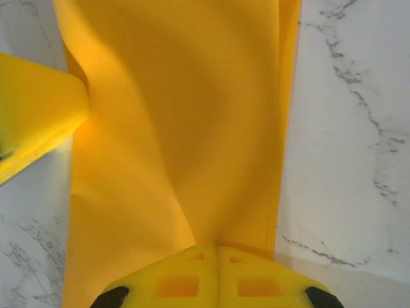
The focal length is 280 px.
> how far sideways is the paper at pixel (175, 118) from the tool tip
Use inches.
left: 0.5 in
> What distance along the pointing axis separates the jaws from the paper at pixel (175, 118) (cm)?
0.6 cm
